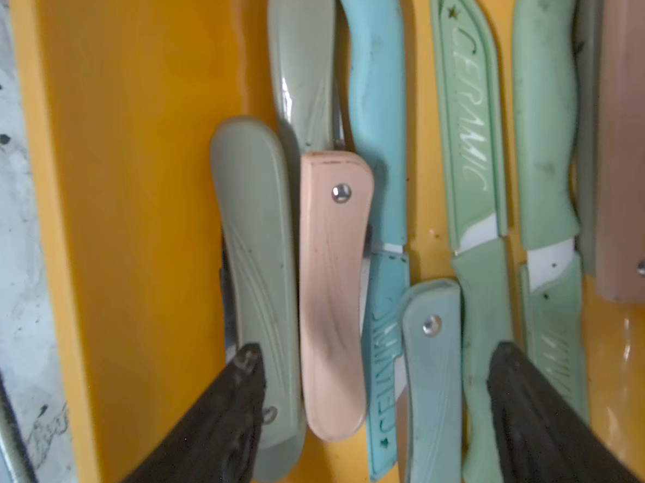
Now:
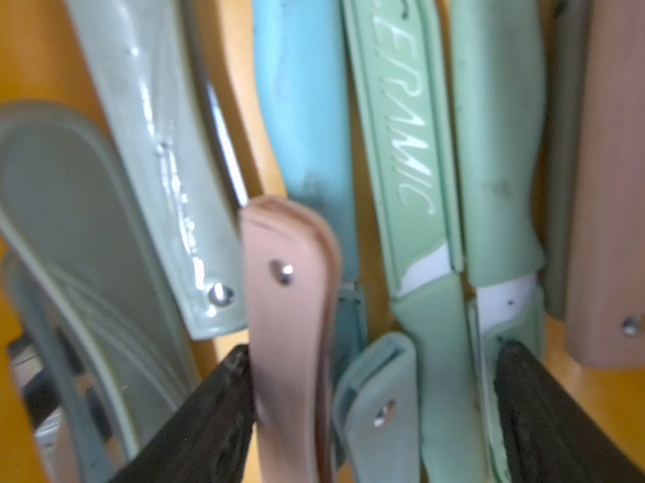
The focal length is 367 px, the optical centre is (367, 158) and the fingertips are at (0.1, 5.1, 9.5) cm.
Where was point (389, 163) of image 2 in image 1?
[457, 151]
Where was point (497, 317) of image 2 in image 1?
[544, 277]
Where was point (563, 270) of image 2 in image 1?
[591, 232]
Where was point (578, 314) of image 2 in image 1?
[602, 263]
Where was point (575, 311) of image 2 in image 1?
[600, 262]
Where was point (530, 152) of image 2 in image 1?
[567, 141]
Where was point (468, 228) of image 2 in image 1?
[519, 201]
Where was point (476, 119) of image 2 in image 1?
[531, 117]
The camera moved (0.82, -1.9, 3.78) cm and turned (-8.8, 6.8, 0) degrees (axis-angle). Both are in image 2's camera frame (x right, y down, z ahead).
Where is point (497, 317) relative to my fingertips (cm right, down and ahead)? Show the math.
In image 1: (544, 277)
Lens distortion: small
Corrected for the turn = (544, 277) rotated by (8.8, -6.8, 0) degrees = (488, 213)
Parallax in y = 213 - 317 = -104 px
Pixels from centre = 213 - 158 = 55 px
Depth = (focal length * move down - pixels from centre * move ahead) / parallax = (367 * (-1.9) - 55 * 3.78) / (-104) = (-697.3 - 207.9) / (-104) = -905.2 / (-104) = 8.7 cm
Right of the camera ~ 3.1 cm
Down from the camera ~ 3.5 cm
From the fingertips = (right, down, depth) - fingertips = (3.1, 3.5, 8.7) - (0.1, 5.1, 9.5) = (3.0, -1.6, -0.8) cm
Is that point where the fingertips would close? maybe
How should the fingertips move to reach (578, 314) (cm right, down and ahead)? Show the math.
In image 1: (602, 263)
Lens distortion: small
Corrected for the turn = (602, 263) rotated by (8.8, -6.8, 0) degrees = (539, 199)
Parallax in y = 199 - 314 = -115 px
Pixels from centre = 199 - 158 = 41 px
Depth = (focal length * move down - pixels from centre * move ahead) / parallax = (367 * (-1.9) - 41 * 3.78) / (-115) = (-697.3 - 154.98) / (-115) = -852.28 / (-115) = 7.4 cm
Right of the camera ~ 4.3 cm
Down from the camera ~ 2.9 cm
From the fingertips = (right, down, depth) - fingertips = (4.3, 2.9, 7.4) - (0.1, 5.1, 9.5) = (4.2, -2.2, -2.1) cm
Is that point where the fingertips would close? no
